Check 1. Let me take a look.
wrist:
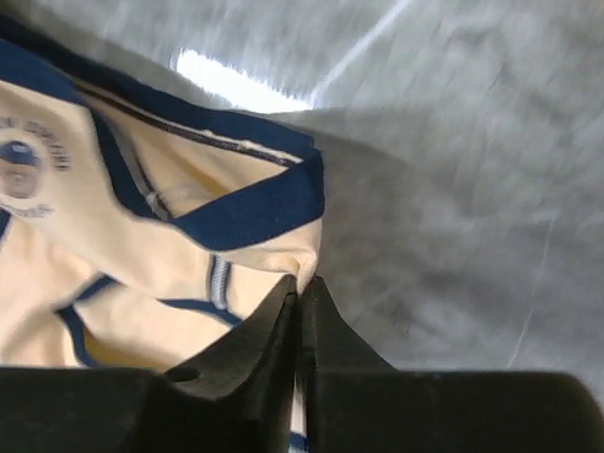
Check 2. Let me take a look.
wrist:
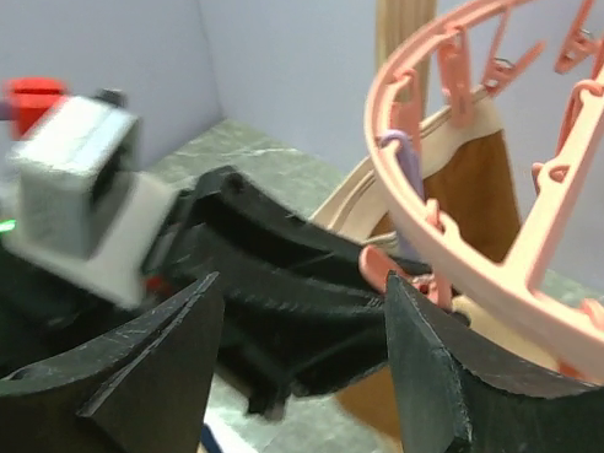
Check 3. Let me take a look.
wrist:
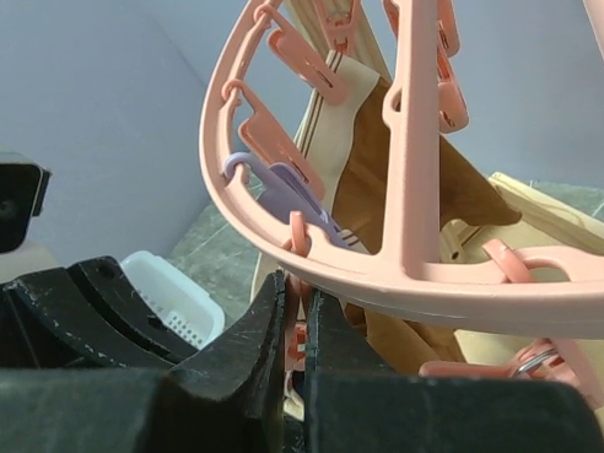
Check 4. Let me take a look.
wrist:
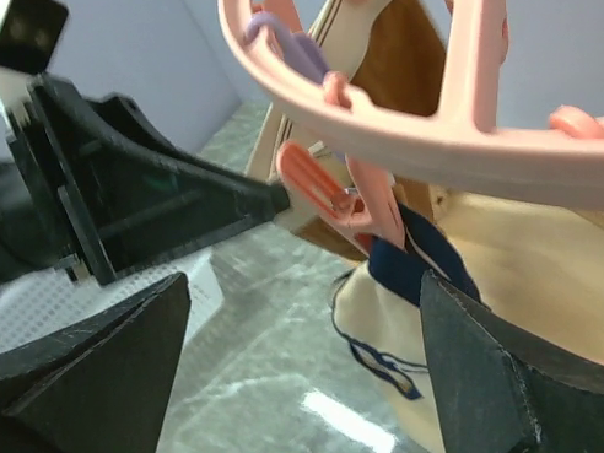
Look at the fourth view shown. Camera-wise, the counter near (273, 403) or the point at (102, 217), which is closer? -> The point at (102, 217)
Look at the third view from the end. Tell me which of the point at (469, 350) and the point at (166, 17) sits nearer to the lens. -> The point at (469, 350)
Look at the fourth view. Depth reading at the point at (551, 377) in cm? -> 7.1cm
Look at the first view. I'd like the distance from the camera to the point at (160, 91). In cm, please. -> 19.0cm
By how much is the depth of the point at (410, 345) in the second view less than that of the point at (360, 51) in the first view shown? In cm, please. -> 5.2cm
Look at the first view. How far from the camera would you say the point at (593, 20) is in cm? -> 13.2cm
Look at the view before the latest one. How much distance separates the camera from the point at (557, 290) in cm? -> 9.0cm
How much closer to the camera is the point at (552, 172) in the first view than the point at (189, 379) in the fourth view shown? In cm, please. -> 42.9cm
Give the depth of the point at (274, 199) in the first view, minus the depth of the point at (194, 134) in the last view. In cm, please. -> -76.6cm
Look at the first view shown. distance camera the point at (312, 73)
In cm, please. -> 16.6cm
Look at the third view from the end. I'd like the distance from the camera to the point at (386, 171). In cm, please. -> 19.2cm
